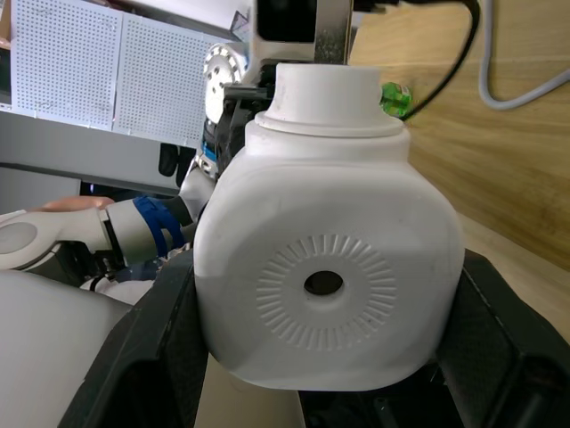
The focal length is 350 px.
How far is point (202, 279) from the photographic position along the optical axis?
0.07 meters

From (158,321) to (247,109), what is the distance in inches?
6.17

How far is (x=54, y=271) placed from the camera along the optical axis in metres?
0.26

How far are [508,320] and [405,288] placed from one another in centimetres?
1.9

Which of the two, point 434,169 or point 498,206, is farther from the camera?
point 434,169

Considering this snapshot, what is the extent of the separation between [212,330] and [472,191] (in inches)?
11.56

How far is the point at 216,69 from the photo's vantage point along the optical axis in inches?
11.22

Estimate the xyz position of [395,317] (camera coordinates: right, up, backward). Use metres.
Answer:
(0.024, -0.022, -0.077)

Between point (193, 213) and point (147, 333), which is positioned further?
point (193, 213)

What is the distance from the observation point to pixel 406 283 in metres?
0.07

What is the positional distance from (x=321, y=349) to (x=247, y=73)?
174 millimetres

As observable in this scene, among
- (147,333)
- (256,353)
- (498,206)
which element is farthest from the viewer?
(498,206)

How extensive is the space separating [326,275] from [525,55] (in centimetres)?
30.7

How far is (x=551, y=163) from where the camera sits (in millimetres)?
242

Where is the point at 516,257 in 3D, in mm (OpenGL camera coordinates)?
(170, -30, -255)

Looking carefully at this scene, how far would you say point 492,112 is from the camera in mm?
298

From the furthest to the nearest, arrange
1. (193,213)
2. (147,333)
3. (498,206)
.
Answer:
(193,213) > (498,206) > (147,333)

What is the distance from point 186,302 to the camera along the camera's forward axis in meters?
0.07

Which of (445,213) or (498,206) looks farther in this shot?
(498,206)

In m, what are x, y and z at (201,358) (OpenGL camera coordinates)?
(-0.020, -0.033, -0.081)

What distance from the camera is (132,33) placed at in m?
1.37

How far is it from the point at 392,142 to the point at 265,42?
0.452 ft

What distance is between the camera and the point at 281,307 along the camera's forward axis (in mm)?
77
